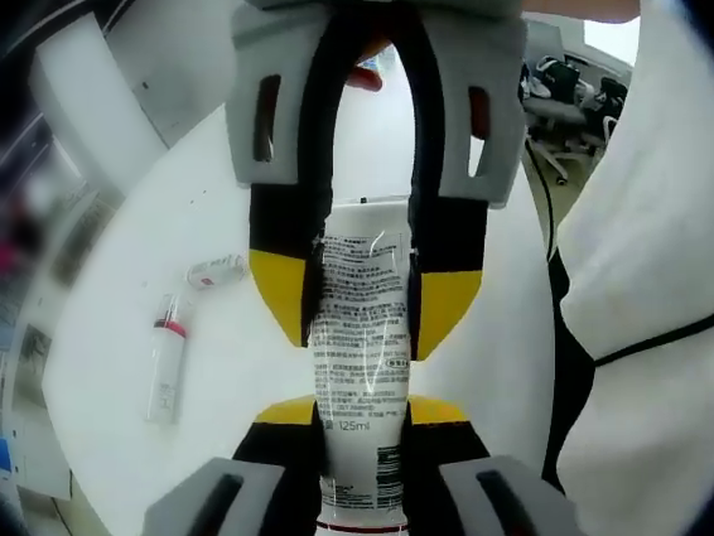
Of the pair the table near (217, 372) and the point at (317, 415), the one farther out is the table near (217, 372).
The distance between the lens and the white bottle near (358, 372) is 3.5 inches.
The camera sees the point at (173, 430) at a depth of 8.5 inches.
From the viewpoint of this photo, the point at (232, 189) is 17.7 inches away.
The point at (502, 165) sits 2.7 inches from the camera.
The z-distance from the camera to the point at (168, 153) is 31.9 inches.
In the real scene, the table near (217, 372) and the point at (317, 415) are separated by 8.7 inches, point to point.
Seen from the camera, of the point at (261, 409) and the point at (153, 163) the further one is the point at (153, 163).
